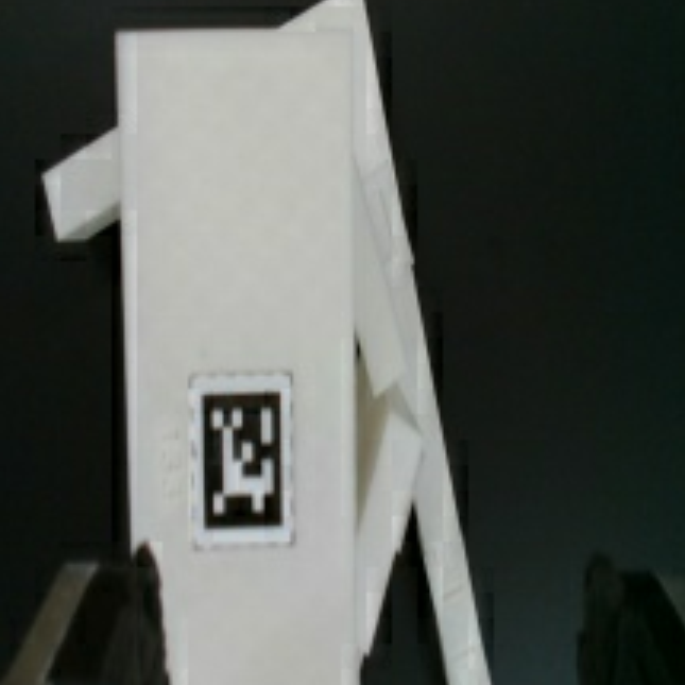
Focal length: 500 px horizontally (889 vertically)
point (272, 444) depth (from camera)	0.126 meters.
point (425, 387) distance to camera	0.264 meters.
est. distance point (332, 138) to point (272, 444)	0.045 meters.
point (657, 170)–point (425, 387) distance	0.150 meters.
